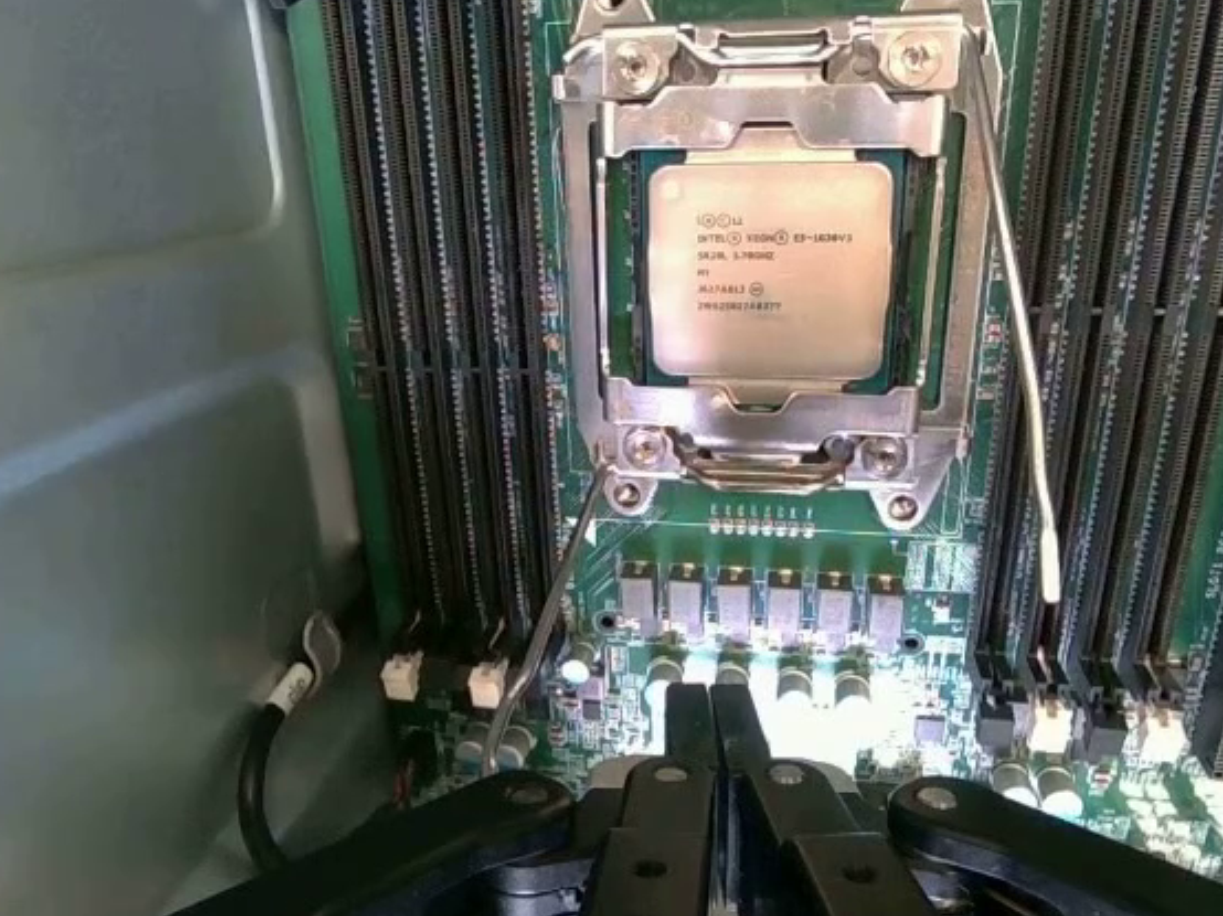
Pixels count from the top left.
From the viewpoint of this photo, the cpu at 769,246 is 154 millimetres away.
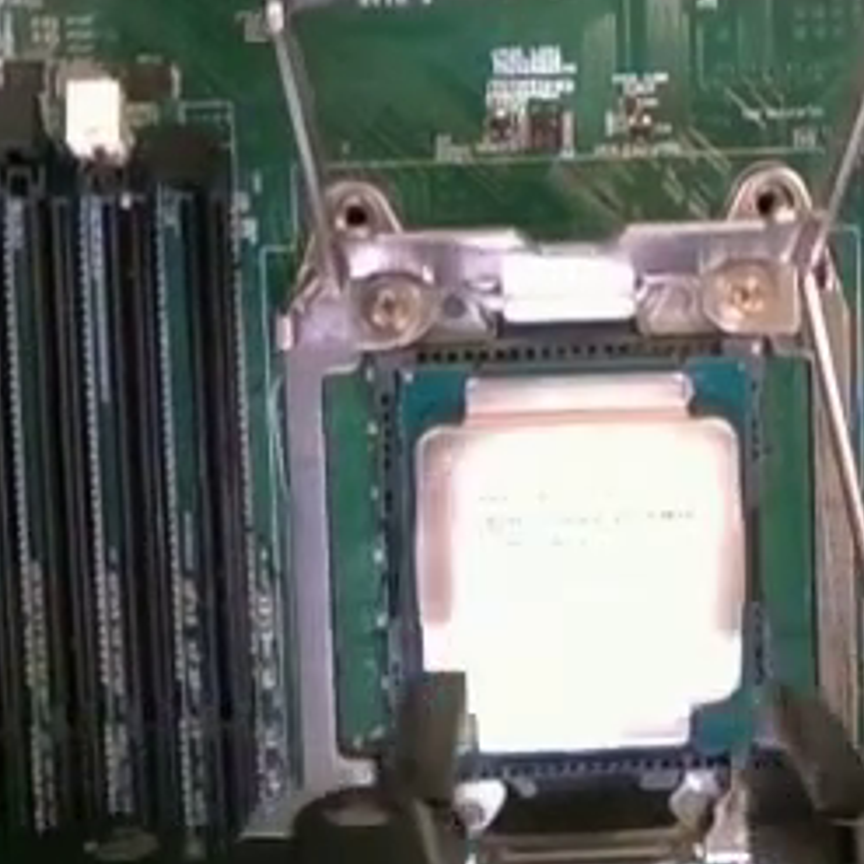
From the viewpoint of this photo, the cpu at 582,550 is 181 millimetres away.
